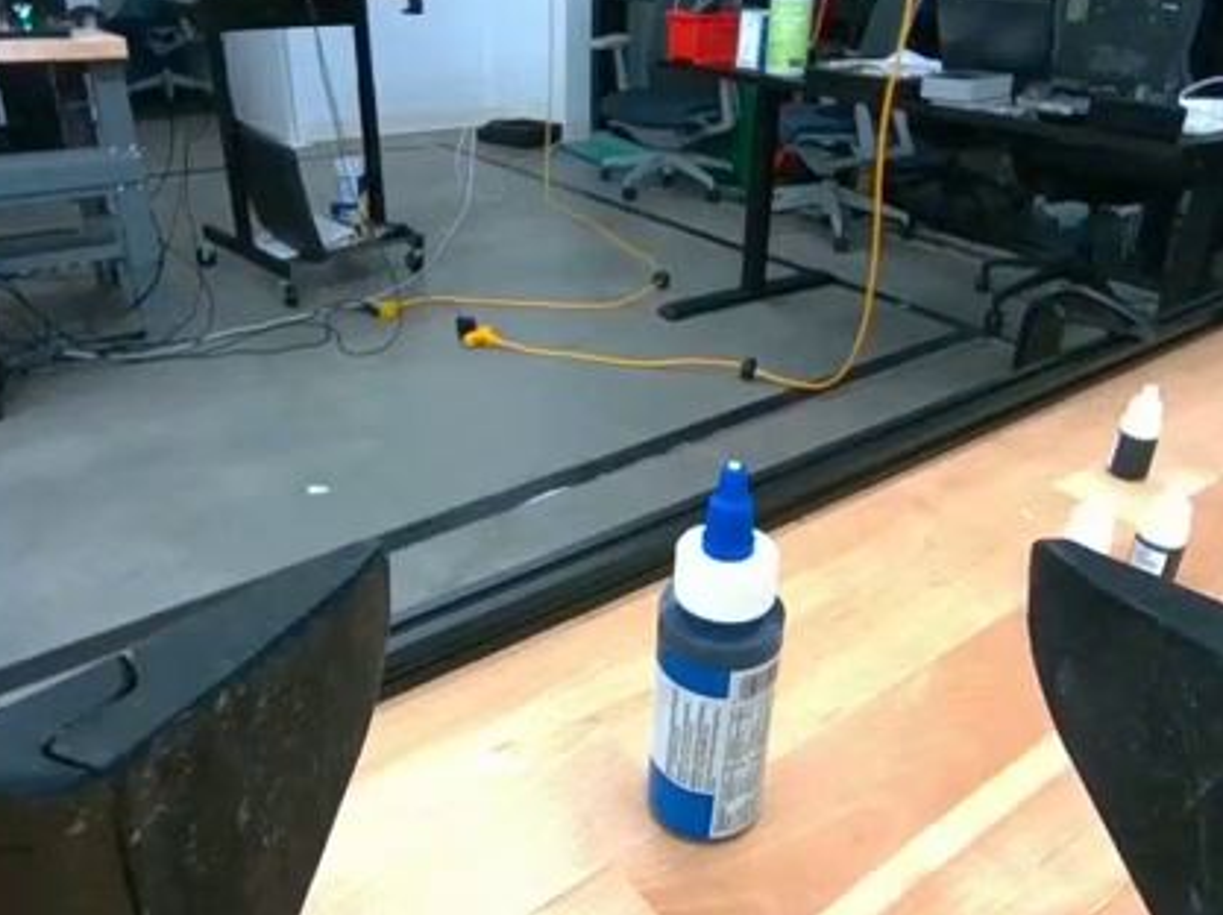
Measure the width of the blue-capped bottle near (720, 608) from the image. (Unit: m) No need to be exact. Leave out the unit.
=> 0.03
